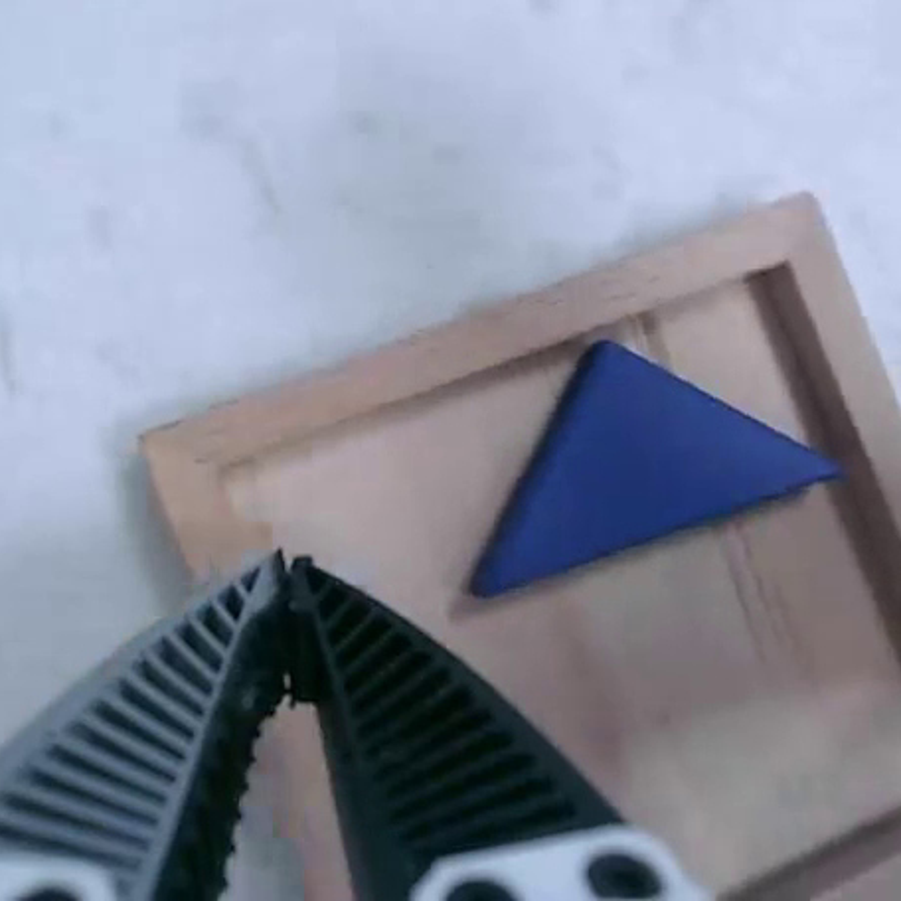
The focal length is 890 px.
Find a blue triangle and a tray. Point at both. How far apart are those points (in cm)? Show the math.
Blue triangle: pixel (633, 467), depth ≈ 15.0 cm
Tray: pixel (496, 328), depth ≈ 15.0 cm
Offset across the image ≈ 3.2 cm
Depth offset = 15.0 - 15.0 = 0.0 cm
Total distance = √(offset across the image² + depth offset²) = √(3.2² + 0.0²) = 3.2 cm
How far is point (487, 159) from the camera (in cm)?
15.8
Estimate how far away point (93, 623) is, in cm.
14.4
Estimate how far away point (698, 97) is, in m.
0.163
